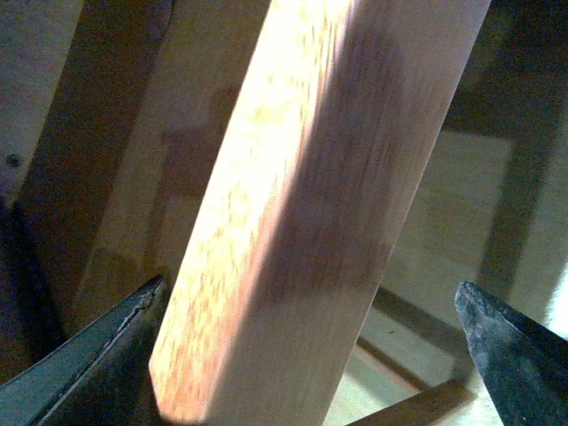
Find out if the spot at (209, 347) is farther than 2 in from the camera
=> Yes
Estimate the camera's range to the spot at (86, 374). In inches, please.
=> About 2.6 in
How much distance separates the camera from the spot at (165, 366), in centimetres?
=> About 7.6 cm
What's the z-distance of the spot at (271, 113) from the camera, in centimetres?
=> About 6.8 cm
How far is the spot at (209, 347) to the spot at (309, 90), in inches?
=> About 2.1 in
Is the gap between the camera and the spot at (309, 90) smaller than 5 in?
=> Yes
